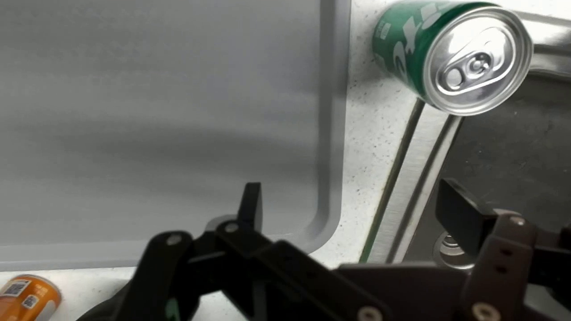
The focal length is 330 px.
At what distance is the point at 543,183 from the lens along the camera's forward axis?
32.3cm

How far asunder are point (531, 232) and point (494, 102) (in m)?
0.088

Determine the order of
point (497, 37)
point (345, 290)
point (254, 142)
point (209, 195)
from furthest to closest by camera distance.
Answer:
point (209, 195) > point (254, 142) > point (497, 37) > point (345, 290)

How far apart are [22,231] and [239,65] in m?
0.274

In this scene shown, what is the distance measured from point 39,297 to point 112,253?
3.68 inches

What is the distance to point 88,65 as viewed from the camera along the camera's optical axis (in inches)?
10.05

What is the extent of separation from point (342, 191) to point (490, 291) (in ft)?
0.791

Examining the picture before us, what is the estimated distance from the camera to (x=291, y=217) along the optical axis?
1.063 ft

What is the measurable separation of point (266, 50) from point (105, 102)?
13.9cm

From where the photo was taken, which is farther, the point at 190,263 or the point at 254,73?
the point at 254,73

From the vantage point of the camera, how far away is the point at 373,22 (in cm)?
25.1

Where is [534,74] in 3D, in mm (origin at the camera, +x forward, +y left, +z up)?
(271, -204, 69)

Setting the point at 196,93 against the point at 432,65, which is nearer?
the point at 432,65

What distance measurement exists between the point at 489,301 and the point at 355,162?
0.233 meters

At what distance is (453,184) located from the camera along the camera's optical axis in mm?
146

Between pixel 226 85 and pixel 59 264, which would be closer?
pixel 226 85

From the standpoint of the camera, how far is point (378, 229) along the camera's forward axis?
33.2cm

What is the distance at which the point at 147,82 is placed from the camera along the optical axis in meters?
0.262

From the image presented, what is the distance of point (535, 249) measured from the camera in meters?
0.108

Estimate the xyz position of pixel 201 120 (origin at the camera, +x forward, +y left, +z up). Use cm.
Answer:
(27.7, 7.4, 3.1)

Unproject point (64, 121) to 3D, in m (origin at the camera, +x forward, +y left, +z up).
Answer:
(0.274, 0.188, 0.030)

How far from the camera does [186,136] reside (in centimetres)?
28.3

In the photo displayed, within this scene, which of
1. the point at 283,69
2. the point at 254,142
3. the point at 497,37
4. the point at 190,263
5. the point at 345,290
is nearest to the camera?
the point at 345,290
